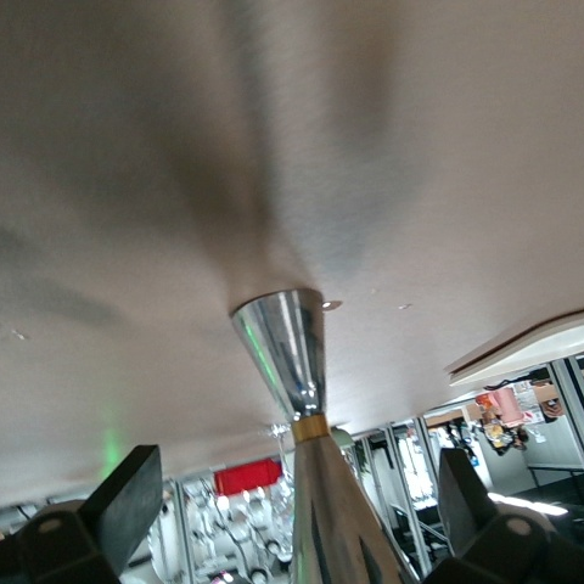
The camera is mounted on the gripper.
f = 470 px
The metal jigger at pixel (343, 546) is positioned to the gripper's right.
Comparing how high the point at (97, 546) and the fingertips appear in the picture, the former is lower.
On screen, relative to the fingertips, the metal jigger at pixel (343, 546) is lower.
